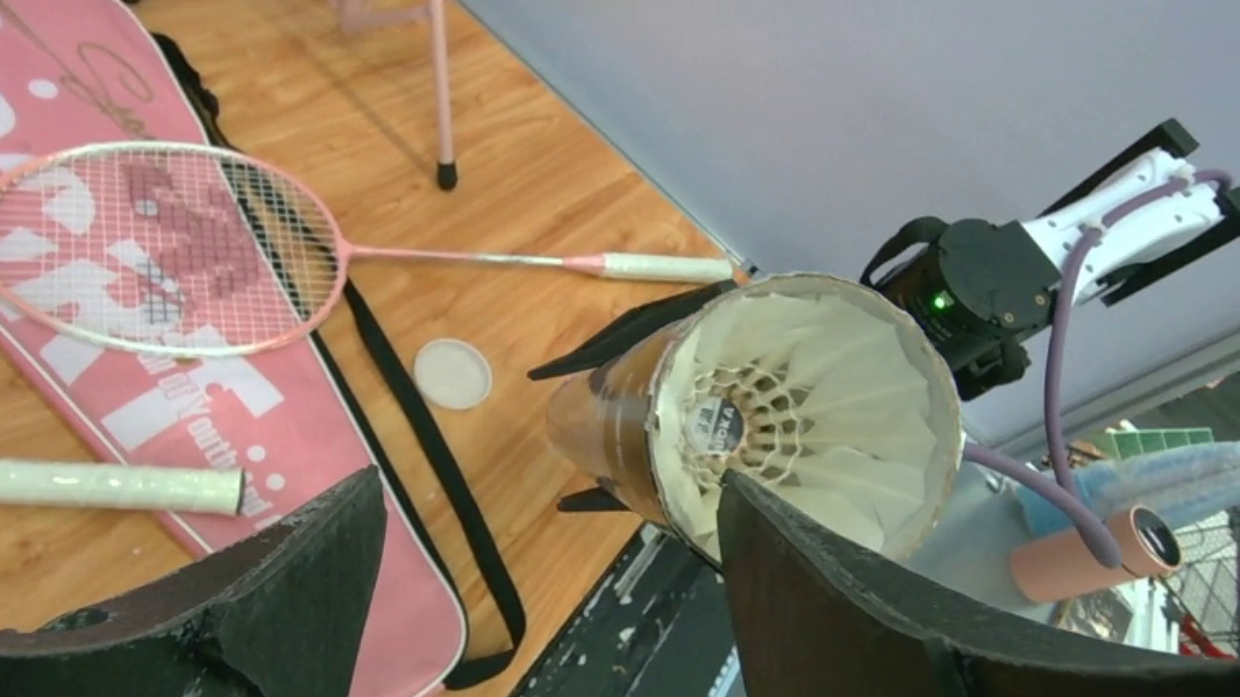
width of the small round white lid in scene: 6.5 centimetres
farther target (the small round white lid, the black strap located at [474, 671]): The small round white lid
